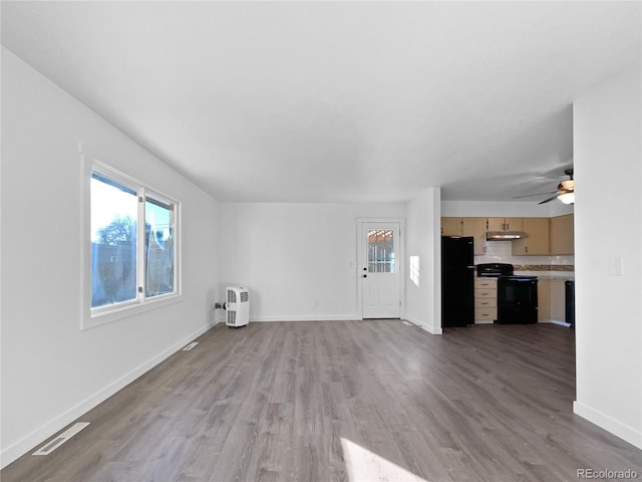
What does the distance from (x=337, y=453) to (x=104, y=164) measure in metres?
2.95

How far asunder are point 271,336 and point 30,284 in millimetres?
3735

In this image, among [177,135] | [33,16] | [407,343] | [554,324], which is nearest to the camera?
[33,16]

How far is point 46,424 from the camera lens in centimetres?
224

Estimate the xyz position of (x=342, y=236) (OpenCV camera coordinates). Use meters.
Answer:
(0.45, -0.09, 7.14)

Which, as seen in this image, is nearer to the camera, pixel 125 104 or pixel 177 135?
pixel 125 104

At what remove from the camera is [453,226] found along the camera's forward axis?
7.14m

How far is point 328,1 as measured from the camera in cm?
161

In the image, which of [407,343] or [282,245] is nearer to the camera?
[407,343]

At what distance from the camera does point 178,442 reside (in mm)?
2232

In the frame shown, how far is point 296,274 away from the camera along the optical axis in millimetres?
7043

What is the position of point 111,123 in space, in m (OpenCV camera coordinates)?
(-1.86, -1.05, 3.04)

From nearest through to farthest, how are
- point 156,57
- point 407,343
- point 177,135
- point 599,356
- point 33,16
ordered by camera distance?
point 33,16, point 156,57, point 599,356, point 177,135, point 407,343

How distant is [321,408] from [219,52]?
2.64m

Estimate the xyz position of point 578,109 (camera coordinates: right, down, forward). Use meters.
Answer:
(2.00, -1.02, 2.65)

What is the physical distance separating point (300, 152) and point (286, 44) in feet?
6.16

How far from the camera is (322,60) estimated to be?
6.78 ft

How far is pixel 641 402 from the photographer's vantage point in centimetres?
214

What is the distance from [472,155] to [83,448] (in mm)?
4402

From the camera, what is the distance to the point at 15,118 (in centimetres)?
206

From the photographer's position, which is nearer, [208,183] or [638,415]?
[638,415]

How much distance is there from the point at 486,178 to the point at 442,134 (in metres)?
2.25

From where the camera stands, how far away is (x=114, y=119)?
9.73ft
